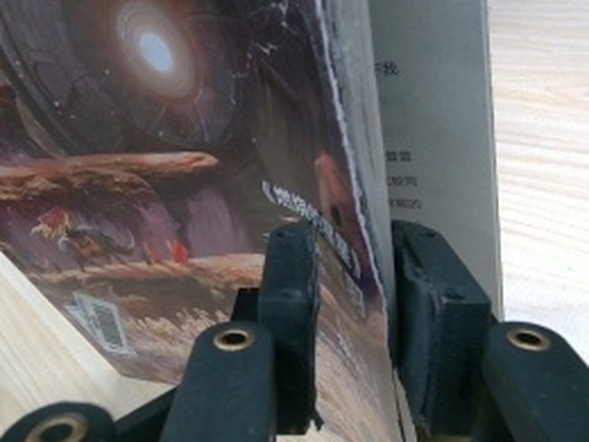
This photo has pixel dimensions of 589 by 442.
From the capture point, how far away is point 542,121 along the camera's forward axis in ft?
1.015

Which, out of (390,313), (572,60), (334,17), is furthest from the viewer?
(572,60)

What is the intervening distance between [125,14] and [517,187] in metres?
0.240

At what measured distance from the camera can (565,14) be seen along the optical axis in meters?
0.407

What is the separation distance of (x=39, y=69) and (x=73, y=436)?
8.9cm

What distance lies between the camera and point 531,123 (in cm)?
31.2

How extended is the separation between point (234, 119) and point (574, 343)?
17.5 centimetres

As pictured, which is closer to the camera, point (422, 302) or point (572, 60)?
point (422, 302)

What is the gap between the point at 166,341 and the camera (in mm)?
209

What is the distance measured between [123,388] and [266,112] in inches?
8.16

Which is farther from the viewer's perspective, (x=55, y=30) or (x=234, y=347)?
(x=55, y=30)

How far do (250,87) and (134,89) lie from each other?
31 millimetres

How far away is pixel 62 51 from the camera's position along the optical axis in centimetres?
10.4

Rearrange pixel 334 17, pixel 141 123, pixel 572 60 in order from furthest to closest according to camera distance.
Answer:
pixel 572 60 > pixel 141 123 > pixel 334 17

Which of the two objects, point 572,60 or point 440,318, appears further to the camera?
point 572,60

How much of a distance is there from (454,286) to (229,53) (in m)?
0.054

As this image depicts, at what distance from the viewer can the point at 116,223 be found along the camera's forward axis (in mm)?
163

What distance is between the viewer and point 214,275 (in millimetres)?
162

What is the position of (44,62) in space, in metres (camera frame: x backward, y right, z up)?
(-0.111, -0.056, 0.035)

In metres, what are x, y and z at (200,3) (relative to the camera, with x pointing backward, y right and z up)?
(-0.082, -0.016, 0.036)

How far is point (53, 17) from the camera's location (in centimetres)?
9.9

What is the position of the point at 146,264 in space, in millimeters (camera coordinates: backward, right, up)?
(-174, -52, -15)

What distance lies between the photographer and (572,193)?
0.842ft
